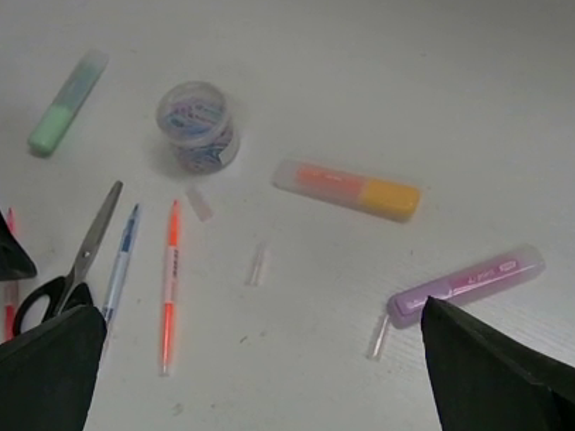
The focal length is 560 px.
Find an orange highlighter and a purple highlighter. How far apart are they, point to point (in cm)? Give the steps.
Orange highlighter: pixel (389, 199), depth: about 43.6 cm
Purple highlighter: pixel (490, 277), depth: about 40.7 cm
Offset across the image: about 9.1 cm
Depth offset = 43.6 - 40.7 = 2.9 cm
Total distance = sqrt(offset across the image^2 + depth offset^2) = sqrt(9.1^2 + 2.9^2) = 9.6 cm
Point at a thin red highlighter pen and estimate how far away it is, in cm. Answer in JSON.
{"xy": [170, 287], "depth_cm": 44.1}
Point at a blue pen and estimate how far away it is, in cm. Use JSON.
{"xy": [116, 281], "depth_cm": 45.0}
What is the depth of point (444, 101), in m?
0.48
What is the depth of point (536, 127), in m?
0.46
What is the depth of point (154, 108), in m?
0.52
